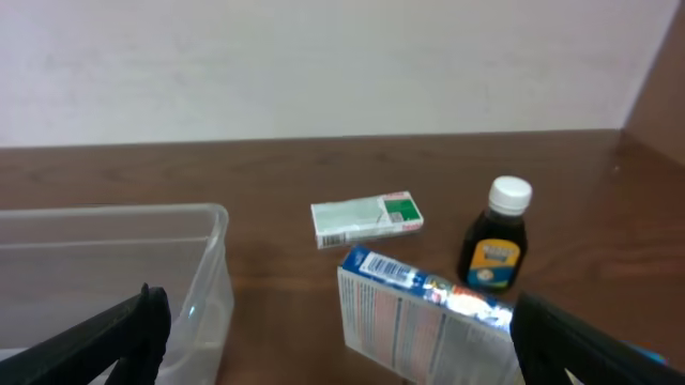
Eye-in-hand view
Operator: How far would the fingers have to move in a straight line to touch the white cap at [510, 190]?
[A] 22.7 cm
[B] 59.2 cm
[C] 36.7 cm
[D] 95.7 cm
Robot: A
